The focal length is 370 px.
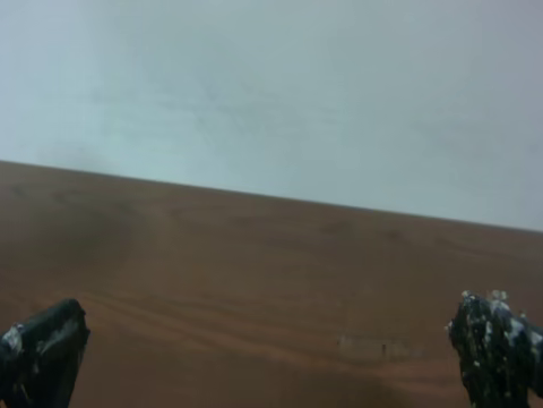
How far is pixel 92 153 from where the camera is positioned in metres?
0.680

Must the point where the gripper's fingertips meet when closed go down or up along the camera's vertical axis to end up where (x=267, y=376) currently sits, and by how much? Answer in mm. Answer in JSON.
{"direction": "down", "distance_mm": 115}

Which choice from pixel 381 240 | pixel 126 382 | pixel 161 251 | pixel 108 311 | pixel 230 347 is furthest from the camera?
pixel 381 240

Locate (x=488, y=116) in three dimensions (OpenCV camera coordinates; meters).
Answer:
(0.318, -0.129, 0.544)

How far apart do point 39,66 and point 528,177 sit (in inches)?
32.65

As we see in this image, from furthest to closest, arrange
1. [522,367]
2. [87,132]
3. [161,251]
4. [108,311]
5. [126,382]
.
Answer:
[87,132], [161,251], [108,311], [126,382], [522,367]

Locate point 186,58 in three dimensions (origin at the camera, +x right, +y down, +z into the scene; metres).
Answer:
(-0.137, -0.232, 0.580)

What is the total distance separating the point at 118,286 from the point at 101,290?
0.060ft

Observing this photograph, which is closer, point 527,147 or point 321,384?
point 321,384

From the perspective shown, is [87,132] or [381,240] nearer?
[381,240]

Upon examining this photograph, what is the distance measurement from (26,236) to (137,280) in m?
0.191

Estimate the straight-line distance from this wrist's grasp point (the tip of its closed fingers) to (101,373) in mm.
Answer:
279

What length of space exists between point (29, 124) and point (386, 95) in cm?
64.2

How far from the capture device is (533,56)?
0.503 meters

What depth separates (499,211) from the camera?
600mm

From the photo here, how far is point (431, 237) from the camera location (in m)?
0.562

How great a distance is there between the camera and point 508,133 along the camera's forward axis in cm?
54.9

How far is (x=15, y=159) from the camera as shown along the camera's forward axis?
71.6cm

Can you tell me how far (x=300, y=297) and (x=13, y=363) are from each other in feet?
1.200

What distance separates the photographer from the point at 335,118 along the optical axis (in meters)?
0.581

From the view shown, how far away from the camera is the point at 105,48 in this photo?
59.5 centimetres

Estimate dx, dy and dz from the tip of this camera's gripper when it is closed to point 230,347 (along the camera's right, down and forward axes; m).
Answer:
(-0.036, 0.100, 0.250)

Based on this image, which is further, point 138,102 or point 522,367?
point 138,102

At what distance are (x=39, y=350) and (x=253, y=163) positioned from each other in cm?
57.0

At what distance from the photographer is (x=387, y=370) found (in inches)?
13.17

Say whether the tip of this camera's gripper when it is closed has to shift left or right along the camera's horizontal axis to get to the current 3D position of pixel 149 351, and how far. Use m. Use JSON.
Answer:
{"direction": "left", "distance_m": 0.108}

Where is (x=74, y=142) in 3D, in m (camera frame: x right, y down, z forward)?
(-0.372, -0.116, 0.677)
